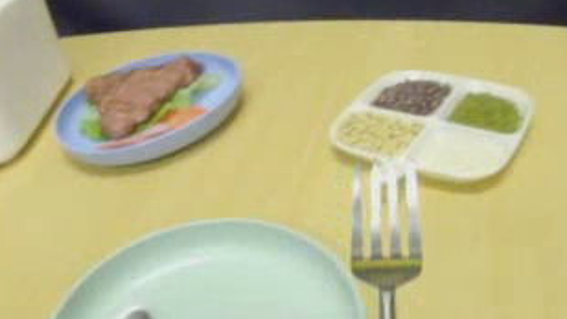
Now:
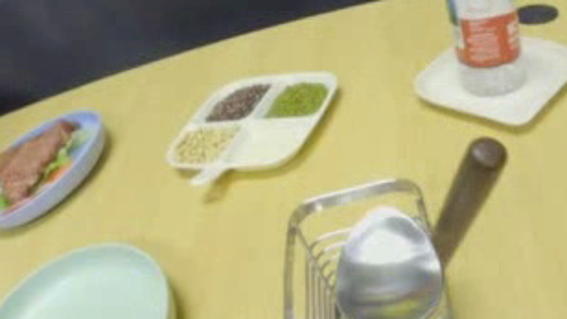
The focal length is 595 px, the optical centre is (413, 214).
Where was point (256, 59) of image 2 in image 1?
[424, 52]
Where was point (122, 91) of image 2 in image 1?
[254, 44]
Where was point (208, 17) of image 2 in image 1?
out of view
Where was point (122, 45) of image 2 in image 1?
out of view
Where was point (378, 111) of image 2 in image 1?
out of view
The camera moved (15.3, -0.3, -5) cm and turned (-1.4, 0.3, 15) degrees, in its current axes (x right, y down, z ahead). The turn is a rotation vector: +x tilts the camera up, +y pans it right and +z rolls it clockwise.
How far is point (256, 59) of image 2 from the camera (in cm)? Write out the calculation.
In image 1: (424, 52)
Lens distortion: too large to triangulate
Depth by eye ≈ 74.8 cm
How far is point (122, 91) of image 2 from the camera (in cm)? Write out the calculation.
In image 1: (254, 44)
Lens distortion: too large to triangulate
Depth by eye ≈ 79.3 cm
